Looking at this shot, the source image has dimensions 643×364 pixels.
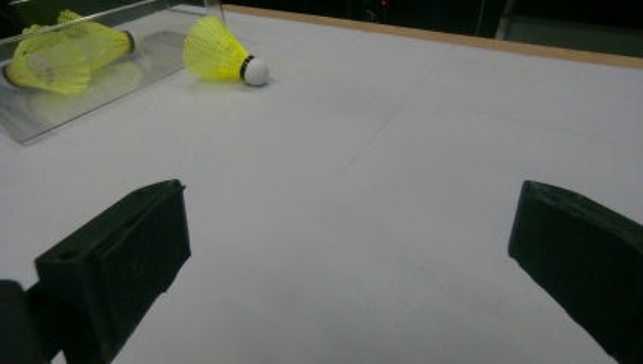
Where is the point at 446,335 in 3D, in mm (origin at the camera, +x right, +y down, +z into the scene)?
(56, 68, 146)

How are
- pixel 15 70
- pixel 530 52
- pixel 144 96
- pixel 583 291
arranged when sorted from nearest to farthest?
pixel 583 291, pixel 15 70, pixel 144 96, pixel 530 52

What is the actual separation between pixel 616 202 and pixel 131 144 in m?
0.35

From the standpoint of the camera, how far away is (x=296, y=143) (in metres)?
0.26

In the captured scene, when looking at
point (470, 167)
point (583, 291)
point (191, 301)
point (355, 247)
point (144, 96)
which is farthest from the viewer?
point (144, 96)

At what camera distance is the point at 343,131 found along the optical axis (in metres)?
0.27

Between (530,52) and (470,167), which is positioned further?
(530,52)

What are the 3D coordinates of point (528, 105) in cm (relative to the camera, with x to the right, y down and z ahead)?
(18.4, -6.9, 28.8)

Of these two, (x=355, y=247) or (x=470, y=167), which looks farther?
(x=470, y=167)

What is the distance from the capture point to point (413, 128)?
0.27 m

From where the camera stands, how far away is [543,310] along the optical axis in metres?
0.15

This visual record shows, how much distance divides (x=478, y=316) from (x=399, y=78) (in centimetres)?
25.0

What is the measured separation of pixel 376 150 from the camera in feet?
0.81

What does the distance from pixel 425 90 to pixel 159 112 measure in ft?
0.82

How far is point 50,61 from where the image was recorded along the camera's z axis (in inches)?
10.56

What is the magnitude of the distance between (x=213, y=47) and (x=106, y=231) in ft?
0.98

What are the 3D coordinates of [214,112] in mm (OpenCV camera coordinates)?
(-96, -64, 300)

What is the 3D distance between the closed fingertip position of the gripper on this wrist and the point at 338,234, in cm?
8.1

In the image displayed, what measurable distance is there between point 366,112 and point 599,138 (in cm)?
18.0

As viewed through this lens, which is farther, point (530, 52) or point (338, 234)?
point (530, 52)

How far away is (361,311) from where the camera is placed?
155 mm

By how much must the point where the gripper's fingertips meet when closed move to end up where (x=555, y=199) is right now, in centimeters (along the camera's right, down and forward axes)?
(4.6, -0.4, -3.6)

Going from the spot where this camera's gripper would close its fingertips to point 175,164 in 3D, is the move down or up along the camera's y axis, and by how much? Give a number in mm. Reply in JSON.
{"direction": "up", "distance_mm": 22}

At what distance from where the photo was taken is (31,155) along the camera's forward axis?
26.4 centimetres

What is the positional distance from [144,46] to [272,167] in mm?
208

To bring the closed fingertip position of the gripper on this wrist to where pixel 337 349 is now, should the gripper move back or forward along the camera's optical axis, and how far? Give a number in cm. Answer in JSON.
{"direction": "forward", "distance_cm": 3.1}

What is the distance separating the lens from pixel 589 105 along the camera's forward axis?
0.28 metres
